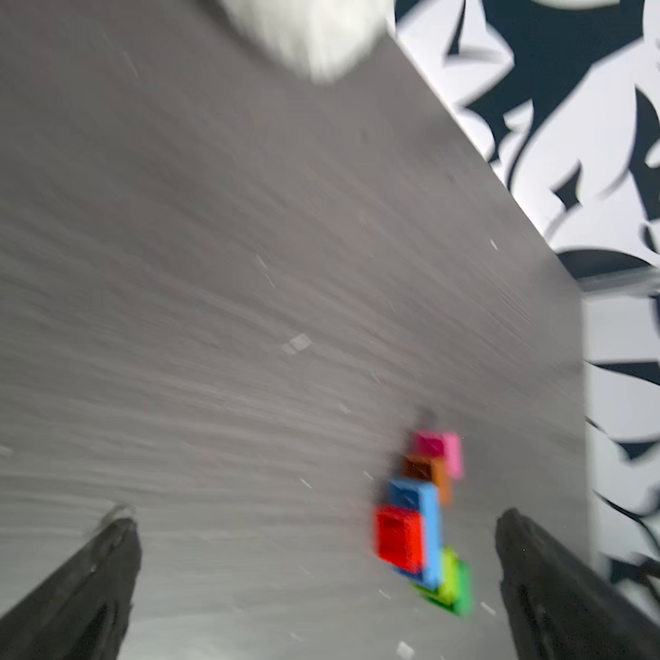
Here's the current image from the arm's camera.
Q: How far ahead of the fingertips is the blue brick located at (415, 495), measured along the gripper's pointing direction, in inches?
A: 5.5 in
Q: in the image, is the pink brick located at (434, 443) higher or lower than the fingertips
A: higher
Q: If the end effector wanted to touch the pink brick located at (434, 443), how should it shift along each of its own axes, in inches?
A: 4.0 in to the right, 5.5 in down, 7.2 in forward
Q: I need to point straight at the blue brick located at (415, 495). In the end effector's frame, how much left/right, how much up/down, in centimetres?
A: 7.6 cm to the right, 14.9 cm down
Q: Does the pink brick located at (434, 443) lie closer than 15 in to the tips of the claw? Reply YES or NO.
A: YES
